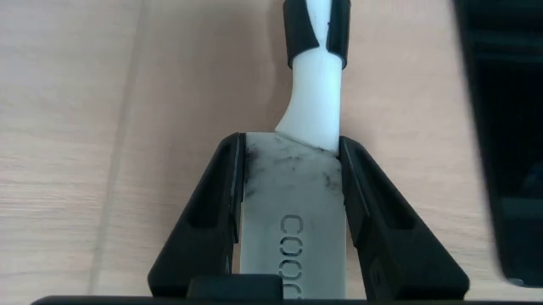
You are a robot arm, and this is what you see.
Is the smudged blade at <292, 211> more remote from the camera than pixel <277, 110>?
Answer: no
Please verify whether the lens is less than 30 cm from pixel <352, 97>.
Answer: yes
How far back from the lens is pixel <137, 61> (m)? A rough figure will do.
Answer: That's 0.19 m.
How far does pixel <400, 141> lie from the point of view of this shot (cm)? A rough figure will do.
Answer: Estimated at 18 cm.
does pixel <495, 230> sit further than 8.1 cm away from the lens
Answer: yes
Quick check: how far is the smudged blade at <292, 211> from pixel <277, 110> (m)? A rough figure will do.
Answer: About 0.08 m.
